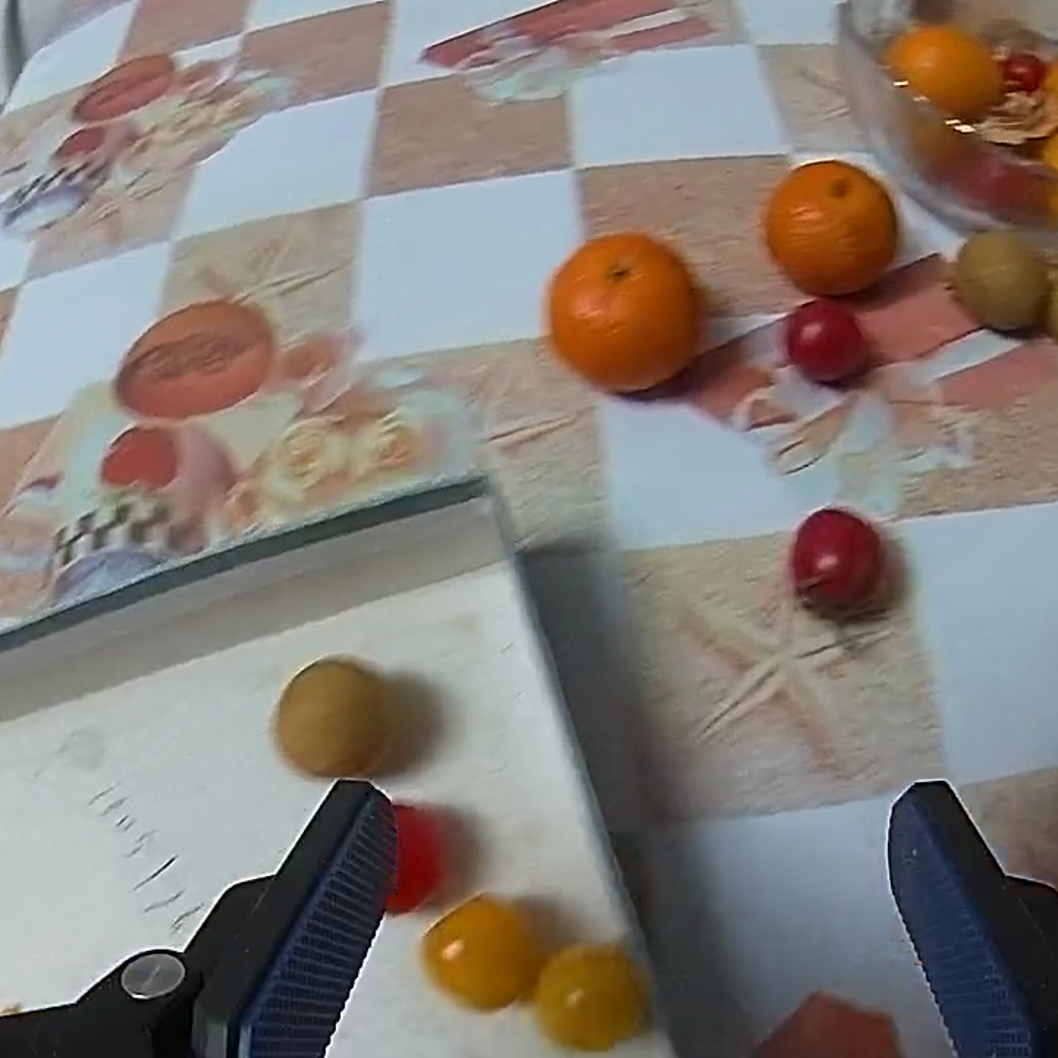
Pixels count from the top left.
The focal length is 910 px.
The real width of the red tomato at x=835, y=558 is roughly 2 centimetres.
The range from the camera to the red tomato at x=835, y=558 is 19 centimetres.
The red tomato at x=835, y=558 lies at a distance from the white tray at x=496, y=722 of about 8 centimetres.
